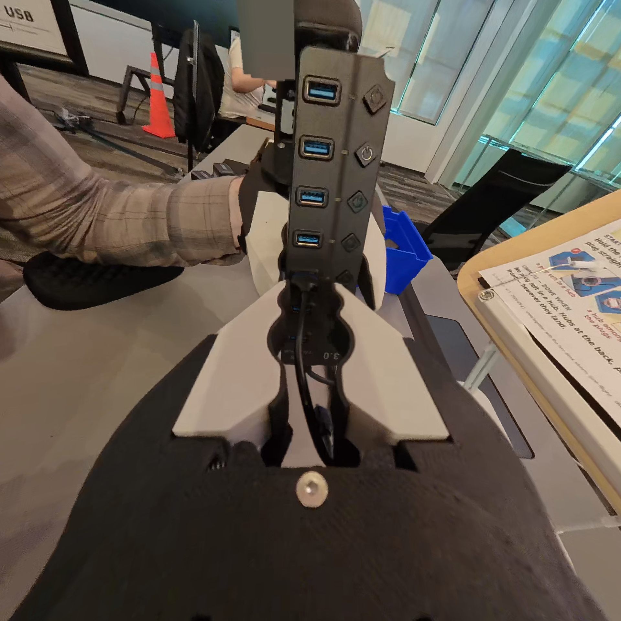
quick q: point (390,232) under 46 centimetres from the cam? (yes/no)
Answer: No.
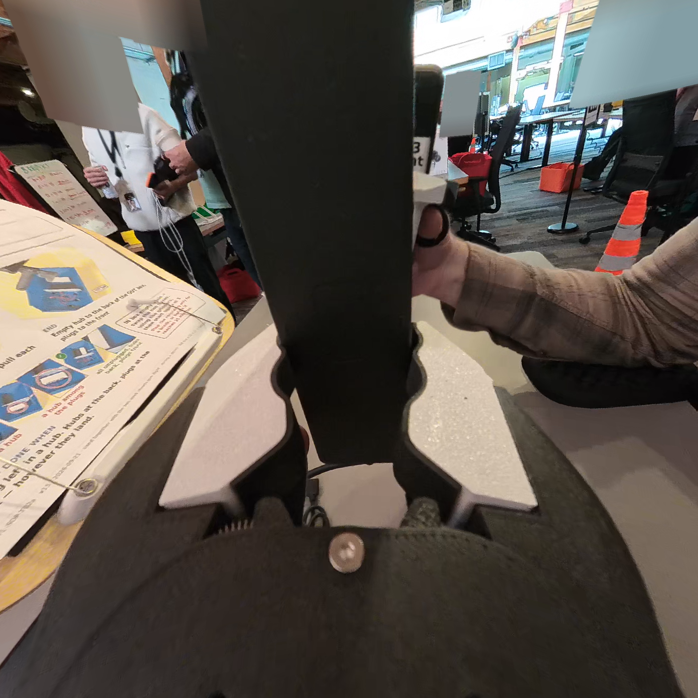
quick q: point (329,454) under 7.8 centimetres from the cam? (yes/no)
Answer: No.
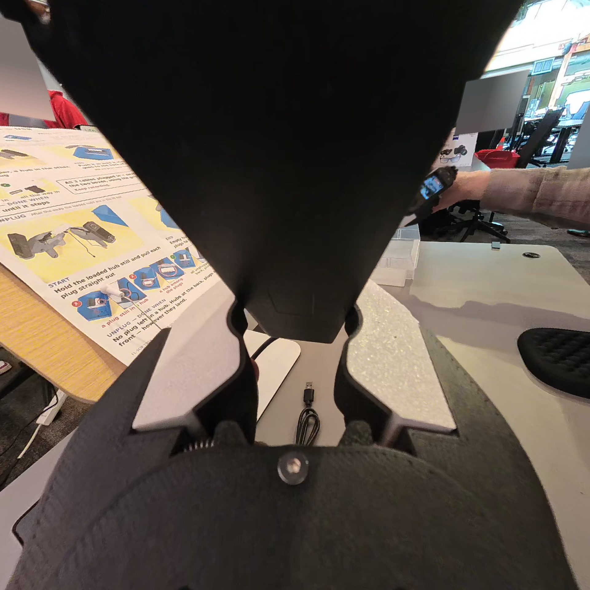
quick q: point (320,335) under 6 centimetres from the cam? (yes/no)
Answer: No.
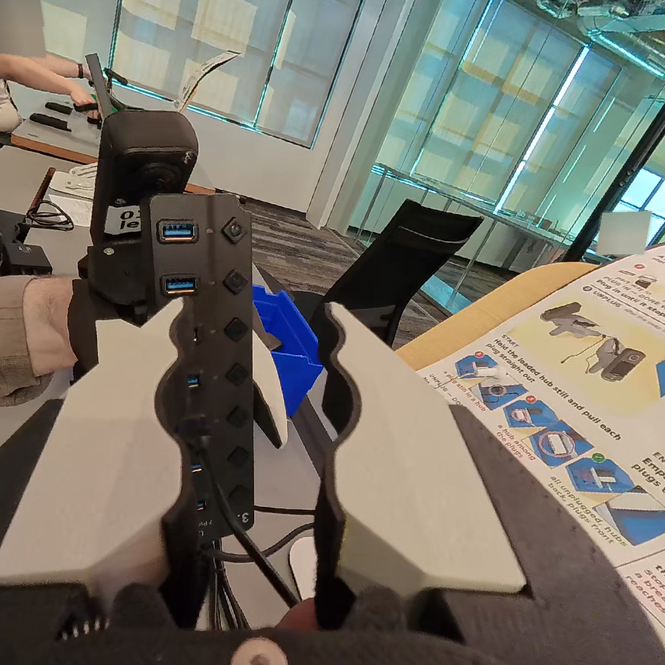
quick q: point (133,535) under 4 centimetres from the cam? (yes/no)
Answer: No.
